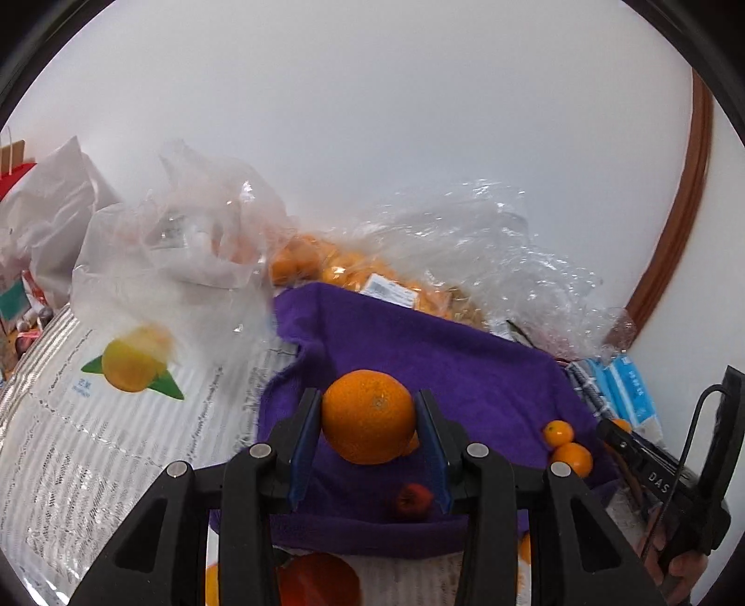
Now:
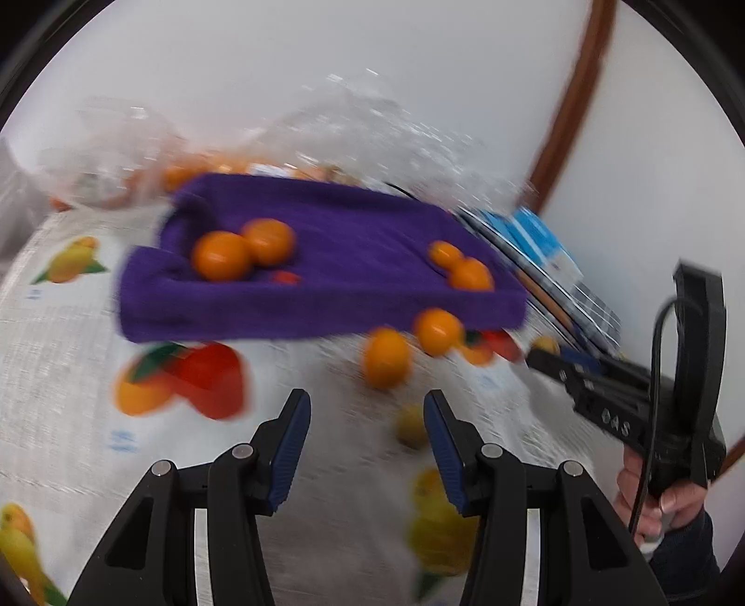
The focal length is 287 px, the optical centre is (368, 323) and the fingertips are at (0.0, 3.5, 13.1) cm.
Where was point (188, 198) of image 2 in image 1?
[301, 356]
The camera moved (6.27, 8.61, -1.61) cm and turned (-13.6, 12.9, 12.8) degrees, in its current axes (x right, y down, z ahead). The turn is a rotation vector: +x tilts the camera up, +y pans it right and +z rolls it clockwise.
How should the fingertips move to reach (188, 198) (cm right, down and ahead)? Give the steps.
Match in image 1: (301, 356)
Lens distortion: too large to triangulate
Estimated depth ≈ 17.2 cm
Right of the camera ≈ -13.7 cm
Down from the camera ≈ -9.6 cm
From the fingertips = (right, down, depth) - fingertips = (-13.7, -9.6, 17.2) - (0.0, 3.5, 13.1) = (-13.7, -13.1, 4.1) cm
Between the fingers? no
